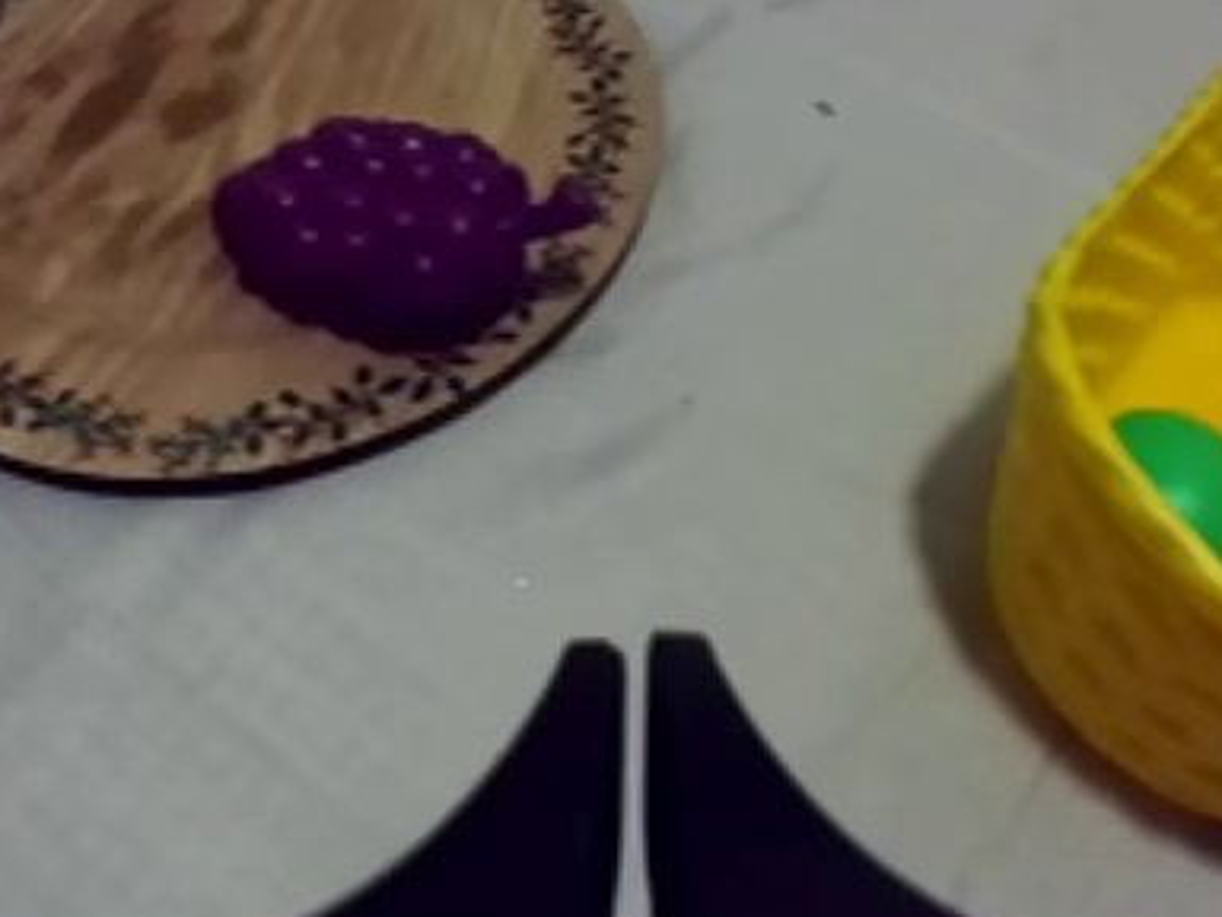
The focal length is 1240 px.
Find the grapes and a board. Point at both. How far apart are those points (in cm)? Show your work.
Grapes: pixel (380, 227), depth ~ 31.9 cm
Board: pixel (58, 109), depth ~ 39.7 cm
Difference across the image ~ 15.7 cm
Depth difference = 39.7 - 31.9 = 7.8 cm
Total distance = sqrt(difference across the image**2 + depth difference**2) = sqrt(15.7**2 + 7.8**2) = 17.5 cm
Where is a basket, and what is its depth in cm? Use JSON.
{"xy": [1137, 641], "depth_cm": 25.9}
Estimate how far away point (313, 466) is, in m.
0.32
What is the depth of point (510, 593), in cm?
31.8
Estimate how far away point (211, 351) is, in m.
0.34
